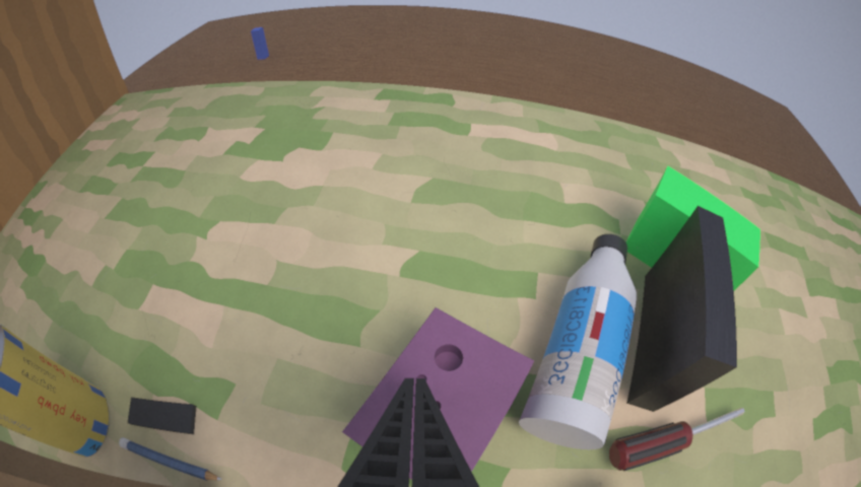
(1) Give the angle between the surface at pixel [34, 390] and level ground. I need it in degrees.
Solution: 90 deg
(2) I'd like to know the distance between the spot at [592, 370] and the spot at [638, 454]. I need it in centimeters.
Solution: 7.2cm
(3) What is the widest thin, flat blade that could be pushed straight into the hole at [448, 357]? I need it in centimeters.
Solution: 1.6cm
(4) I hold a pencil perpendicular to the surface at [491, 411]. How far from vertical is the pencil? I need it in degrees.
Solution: 0 deg
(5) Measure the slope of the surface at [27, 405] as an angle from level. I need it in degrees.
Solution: 90 deg
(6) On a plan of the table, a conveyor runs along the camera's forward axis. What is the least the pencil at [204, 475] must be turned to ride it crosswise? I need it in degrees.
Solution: 1 deg
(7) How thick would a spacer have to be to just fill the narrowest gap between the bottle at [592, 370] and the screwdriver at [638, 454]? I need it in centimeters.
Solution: 1.7cm
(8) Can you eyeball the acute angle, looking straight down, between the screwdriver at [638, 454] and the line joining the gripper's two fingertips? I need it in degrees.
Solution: 4 deg
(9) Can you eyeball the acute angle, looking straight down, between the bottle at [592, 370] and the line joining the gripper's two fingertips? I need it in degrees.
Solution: 65 deg
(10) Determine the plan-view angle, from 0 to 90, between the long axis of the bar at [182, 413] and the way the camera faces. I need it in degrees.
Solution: 82 deg
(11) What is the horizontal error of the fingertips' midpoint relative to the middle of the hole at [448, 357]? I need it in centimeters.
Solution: 3.1cm
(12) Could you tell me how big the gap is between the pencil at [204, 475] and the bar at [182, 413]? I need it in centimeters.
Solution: 1.3cm
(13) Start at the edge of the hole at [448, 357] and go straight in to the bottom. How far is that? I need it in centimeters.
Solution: 1.2cm
